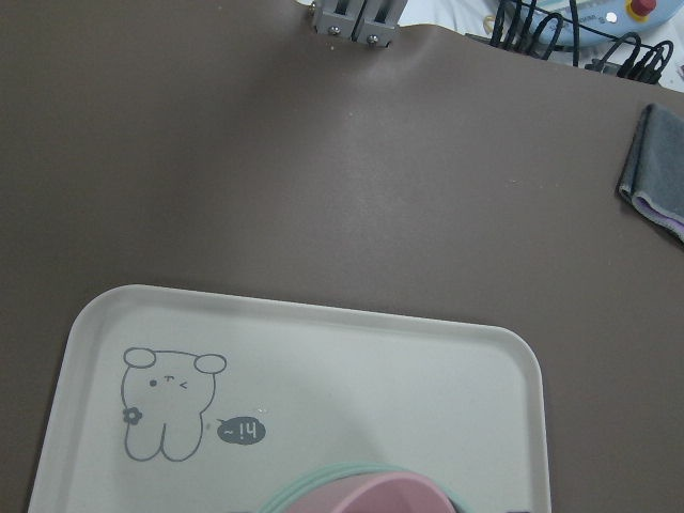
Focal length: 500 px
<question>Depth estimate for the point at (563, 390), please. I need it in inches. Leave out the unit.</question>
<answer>14.4</answer>
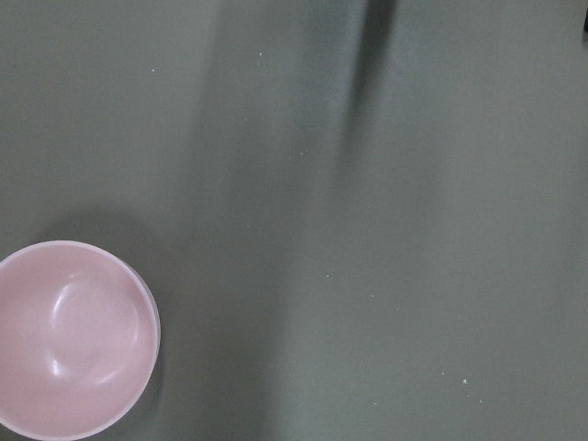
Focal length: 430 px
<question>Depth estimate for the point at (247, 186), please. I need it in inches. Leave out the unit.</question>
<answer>13.8</answer>
